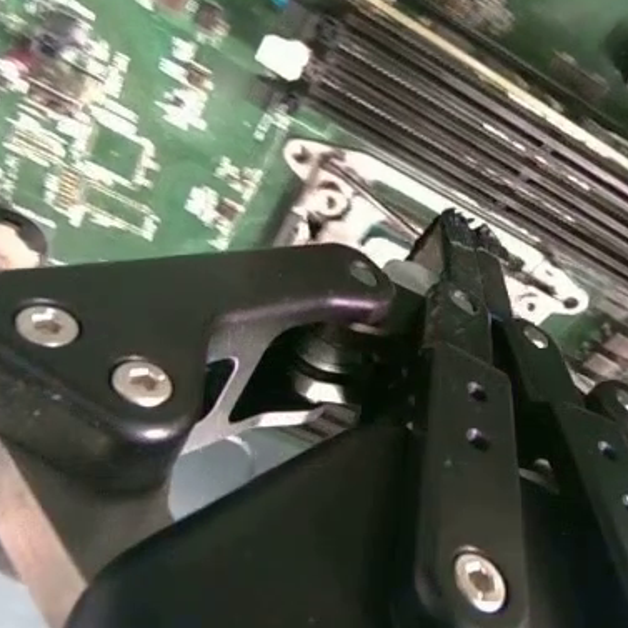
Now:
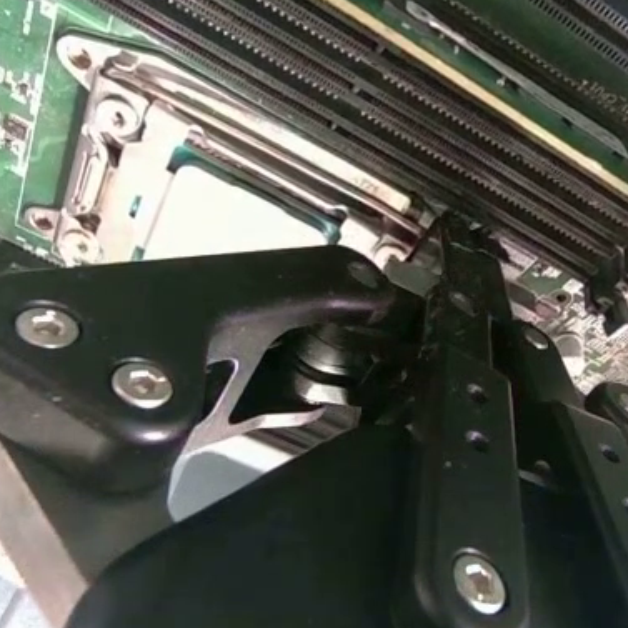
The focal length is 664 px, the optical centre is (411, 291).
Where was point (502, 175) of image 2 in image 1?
[624, 237]
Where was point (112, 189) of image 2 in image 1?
hidden
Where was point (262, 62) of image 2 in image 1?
[449, 157]
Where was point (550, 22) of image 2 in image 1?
out of view
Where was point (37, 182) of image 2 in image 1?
hidden
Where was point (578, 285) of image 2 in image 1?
out of view
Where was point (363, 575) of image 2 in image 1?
on the gripper
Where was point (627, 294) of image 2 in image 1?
out of view
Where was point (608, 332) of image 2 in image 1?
out of view
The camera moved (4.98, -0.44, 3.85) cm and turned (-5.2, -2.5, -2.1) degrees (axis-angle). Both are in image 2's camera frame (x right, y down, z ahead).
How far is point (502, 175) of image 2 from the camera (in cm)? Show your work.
Match in image 1: (624, 237)
Lens distortion: small
Corrected for the turn = (624, 237) rotated by (5.2, 2.5, 2.1) degrees = (662, 183)
Shift in x = 662 - 502 = 160 px
Pixels from centre = 662 - 411 = 251 px
Depth = (focal length · move right - pixels from centre · move ahead) / shift = (664 · 4.98 - 251 · 3.85) / 160 = (3306.72 - 966.35) / 160 = 2340.37 / 160 = 14.6 cm
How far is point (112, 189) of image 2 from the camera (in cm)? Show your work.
Match in image 1: hidden, so can't triangulate
Depth ≈ 15.8 cm
